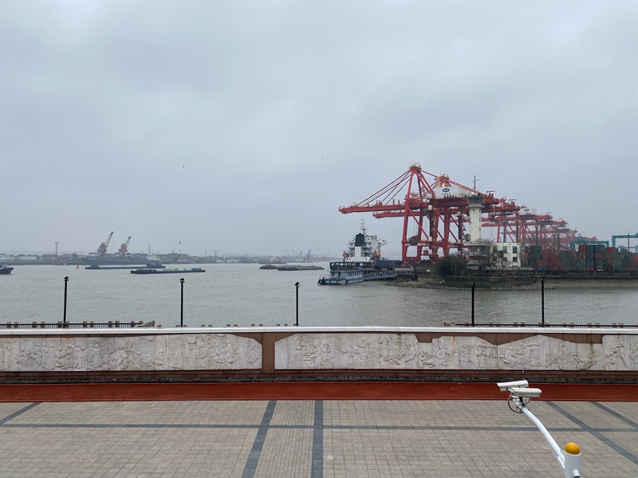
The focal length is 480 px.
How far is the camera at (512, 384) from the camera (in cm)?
593.0
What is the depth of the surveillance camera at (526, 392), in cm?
560.0
